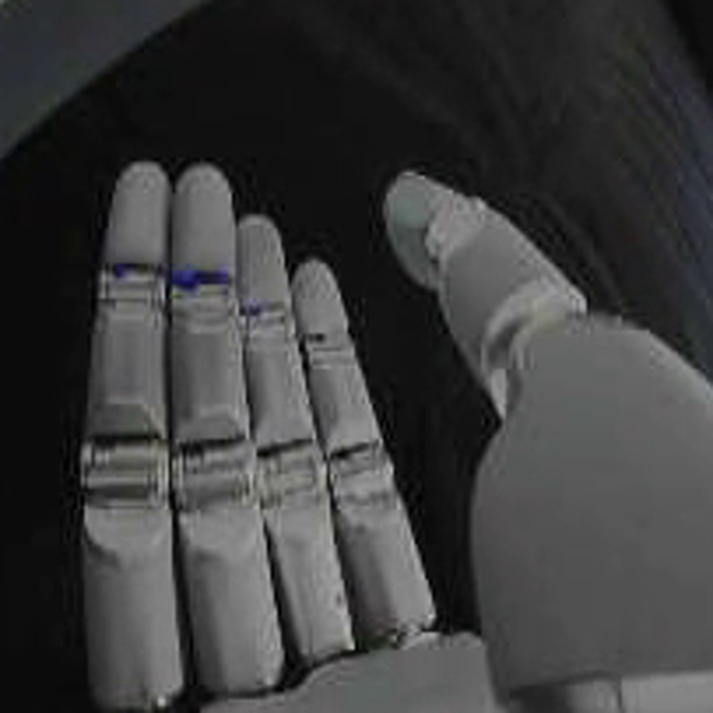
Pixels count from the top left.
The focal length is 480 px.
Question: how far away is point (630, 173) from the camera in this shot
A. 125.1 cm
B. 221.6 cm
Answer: A. 125.1 cm

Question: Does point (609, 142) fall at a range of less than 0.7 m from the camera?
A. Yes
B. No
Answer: B. No

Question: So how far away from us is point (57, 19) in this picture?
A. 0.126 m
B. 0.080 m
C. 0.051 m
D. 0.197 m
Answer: D. 0.197 m

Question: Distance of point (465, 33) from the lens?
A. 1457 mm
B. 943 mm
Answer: B. 943 mm

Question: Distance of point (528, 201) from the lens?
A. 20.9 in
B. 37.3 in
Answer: B. 37.3 in

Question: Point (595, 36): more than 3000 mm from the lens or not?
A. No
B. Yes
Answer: A. No

